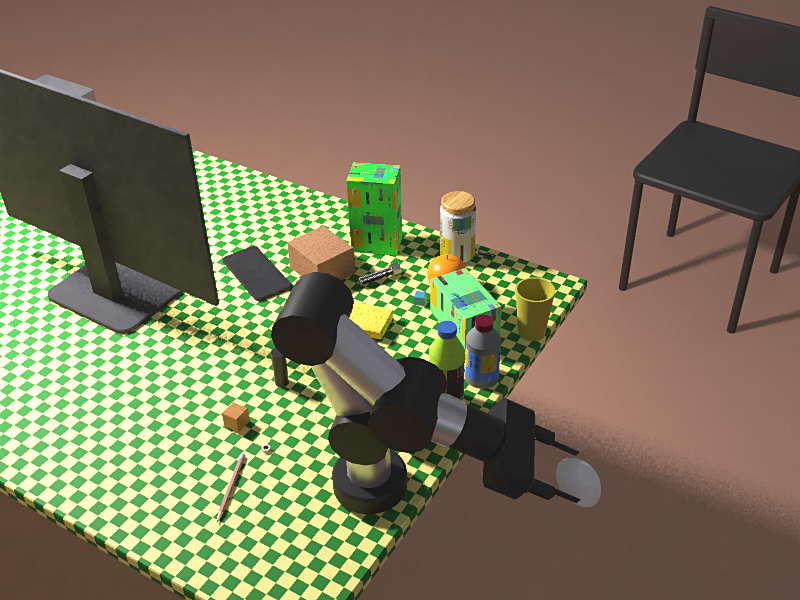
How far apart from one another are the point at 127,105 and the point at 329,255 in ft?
9.509

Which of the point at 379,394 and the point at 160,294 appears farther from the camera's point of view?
the point at 160,294

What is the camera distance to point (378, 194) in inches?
73.45

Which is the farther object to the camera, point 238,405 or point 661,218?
point 661,218

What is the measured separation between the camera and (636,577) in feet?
7.987

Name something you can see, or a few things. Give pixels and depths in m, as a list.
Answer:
- phone [256,273]: 1.902 m
- monitor [106,201]: 1.714 m

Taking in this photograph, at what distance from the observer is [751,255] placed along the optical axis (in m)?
2.938

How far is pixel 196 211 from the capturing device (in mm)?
1583

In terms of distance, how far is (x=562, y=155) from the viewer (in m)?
4.001

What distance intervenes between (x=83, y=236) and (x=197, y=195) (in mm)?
328

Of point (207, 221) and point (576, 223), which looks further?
point (576, 223)

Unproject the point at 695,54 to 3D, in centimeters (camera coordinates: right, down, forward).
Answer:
(141.1, -117.2, 469.4)

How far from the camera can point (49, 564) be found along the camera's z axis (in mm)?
2502

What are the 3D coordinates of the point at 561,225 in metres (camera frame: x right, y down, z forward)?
(0.594, -0.274, 3.617)

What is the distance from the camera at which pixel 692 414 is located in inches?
112.63

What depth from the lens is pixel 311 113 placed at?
4.322m

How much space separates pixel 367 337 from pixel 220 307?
622mm

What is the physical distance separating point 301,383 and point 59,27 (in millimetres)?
4089
